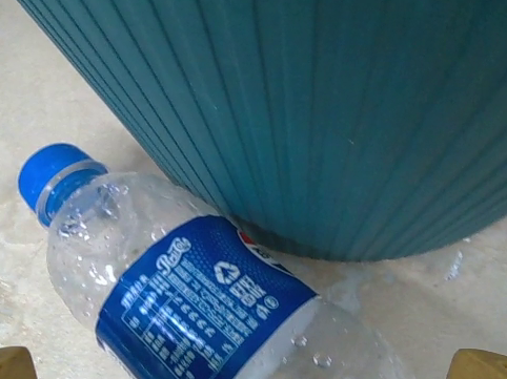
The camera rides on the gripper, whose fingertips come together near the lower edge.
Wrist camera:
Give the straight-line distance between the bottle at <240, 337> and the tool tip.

0.9 centimeters.

